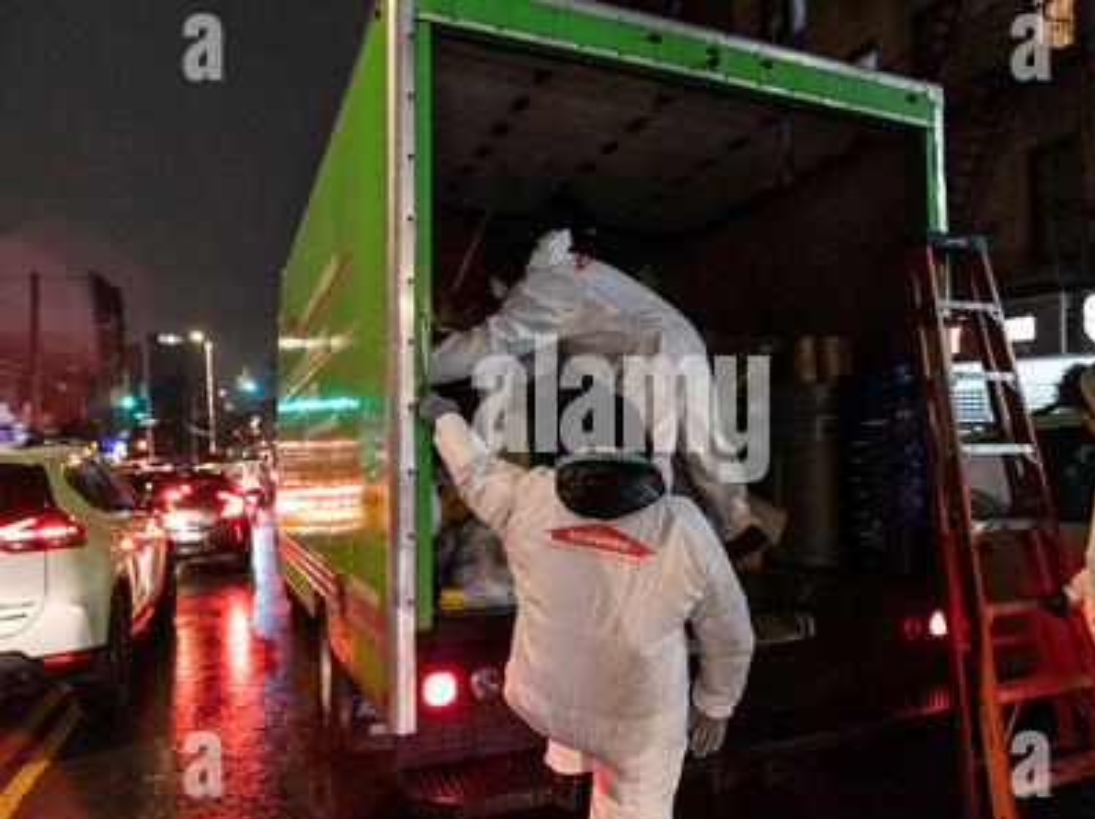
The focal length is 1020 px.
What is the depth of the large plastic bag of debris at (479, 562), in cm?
378.3
